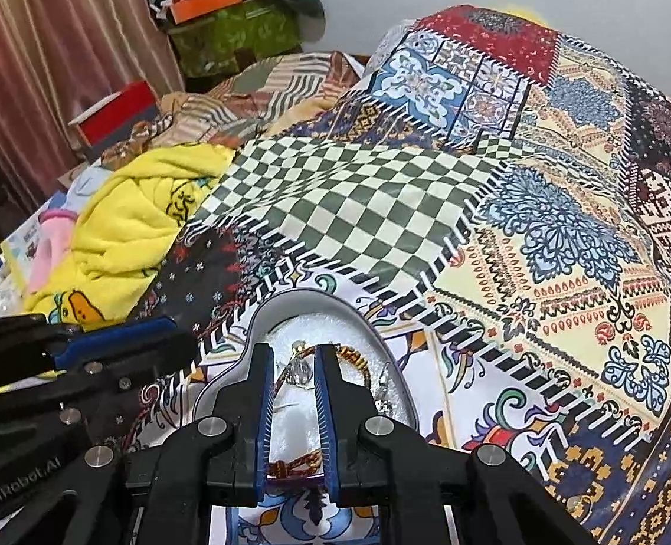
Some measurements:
Prompt: Depth-wise, which is further back, point 435,477 or point 15,79?
Response: Point 15,79

Prompt: Point to a patchwork bedspread, then give the depth in centimeters. Write "absent" for anything that's not in the picture.
Response: 559,243, 20.2 cm

Prompt: Estimate the true distance between point 5,68 and point 368,288. Use centimeters.
Response: 175.9 cm

